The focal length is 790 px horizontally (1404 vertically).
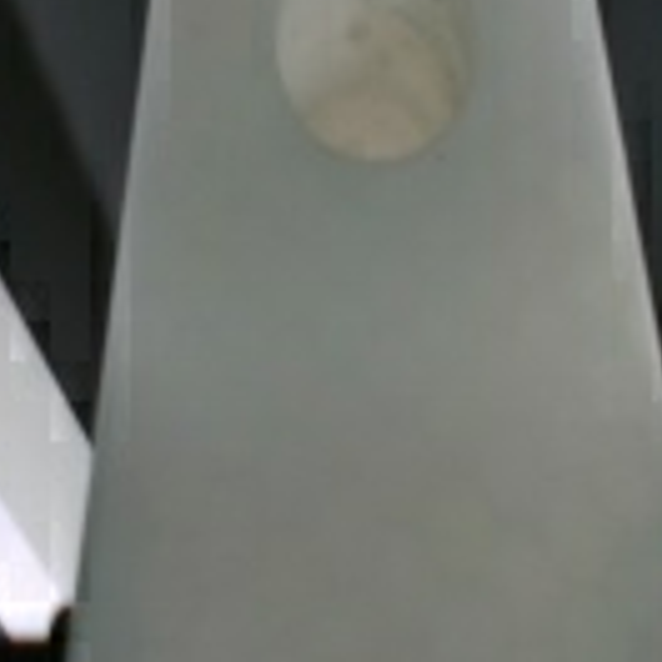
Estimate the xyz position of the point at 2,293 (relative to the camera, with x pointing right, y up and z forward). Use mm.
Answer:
(-84, 6, 205)

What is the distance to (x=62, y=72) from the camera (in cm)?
17.7

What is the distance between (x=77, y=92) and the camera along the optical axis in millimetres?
180

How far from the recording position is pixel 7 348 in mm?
205

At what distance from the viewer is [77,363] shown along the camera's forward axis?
219 mm

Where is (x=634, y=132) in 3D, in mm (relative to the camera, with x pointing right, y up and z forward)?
(72, 26, 186)

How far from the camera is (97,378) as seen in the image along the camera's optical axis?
22.1 centimetres

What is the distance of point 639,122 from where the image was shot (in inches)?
7.28

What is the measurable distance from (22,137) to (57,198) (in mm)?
12

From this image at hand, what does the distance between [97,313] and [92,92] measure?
4.2 cm

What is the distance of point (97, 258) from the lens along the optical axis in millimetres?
203

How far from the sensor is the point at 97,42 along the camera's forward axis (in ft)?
0.57

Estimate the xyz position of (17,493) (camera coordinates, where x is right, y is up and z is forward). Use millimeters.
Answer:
(-80, -23, 206)

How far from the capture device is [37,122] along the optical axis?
18.3 centimetres
